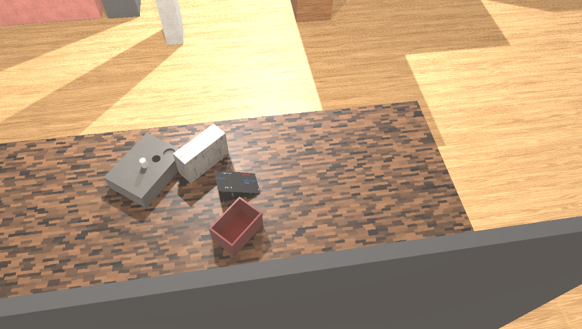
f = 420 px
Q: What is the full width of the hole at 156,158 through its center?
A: 24 mm.
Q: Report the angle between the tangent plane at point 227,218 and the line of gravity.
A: 1°.
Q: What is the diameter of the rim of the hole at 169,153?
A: 33 mm.
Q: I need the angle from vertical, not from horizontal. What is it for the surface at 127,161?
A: 90°.
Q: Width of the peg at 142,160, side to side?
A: 16 mm.
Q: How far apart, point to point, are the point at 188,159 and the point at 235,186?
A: 141 mm.
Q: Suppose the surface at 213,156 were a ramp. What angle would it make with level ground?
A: 90°.
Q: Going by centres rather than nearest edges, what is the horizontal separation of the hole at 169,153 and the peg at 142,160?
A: 72 mm.
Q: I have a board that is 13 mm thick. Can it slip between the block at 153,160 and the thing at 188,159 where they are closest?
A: No.
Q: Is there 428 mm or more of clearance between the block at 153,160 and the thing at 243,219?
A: No.
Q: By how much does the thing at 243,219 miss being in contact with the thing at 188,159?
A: 158 mm.
